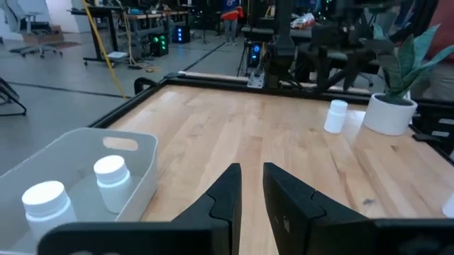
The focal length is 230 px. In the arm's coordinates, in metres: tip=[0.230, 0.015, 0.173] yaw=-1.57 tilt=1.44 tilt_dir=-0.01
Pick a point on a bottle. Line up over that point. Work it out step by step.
Bottle: pixel (46, 201)
Where the gripper would land: below the picture
Gap right in the picture ≈ -0.192 m
Gap up in the picture ≈ 0.086 m
Picture right, in the arm's axes = (cos(yaw), sin(yaw)) = (cos(-1.57), sin(-1.57)) = (0.001, -1.000)
Picture up, in the arm's axes = (-sin(yaw), cos(yaw)) = (1.000, 0.001)
Move = gap right × picture right + gap up × picture up = -0.192 × (0.001, -1.000) + 0.086 × (1.000, 0.001) = (0.086, 0.192) m
Target = tip + move = (0.230, 0.015) + (0.086, 0.192) = (0.316, 0.207) m
Distance to move = √(0.086² + 0.192²) = 0.210 m
Lined up already (within 0.02 m)? 0.210 ≥ 0.02, so no
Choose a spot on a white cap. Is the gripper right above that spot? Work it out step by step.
White cap: pixel (111, 169)
Where the gripper would land: below the picture
Gap right in the picture ≈ -0.150 m
Gap up in the picture ≈ 0.140 m
Picture right, in the arm's axes = (cos(yaw), sin(yaw)) = (cos(-1.57), sin(-1.57)) = (0.001, -1.000)
Picture up, in the arm's axes = (-sin(yaw), cos(yaw)) = (1.000, 0.001)
Move = gap right × picture right + gap up × picture up = -0.150 × (0.001, -1.000) + 0.140 × (1.000, 0.001) = (0.140, 0.150) m
Target = tip + move = (0.230, 0.015) + (0.140, 0.150) = (0.370, 0.165) m
Distance to move = √(0.140² + 0.150²) = 0.205 m
Lined up (within 0.02 m)? 0.205 ≥ 0.02, so no
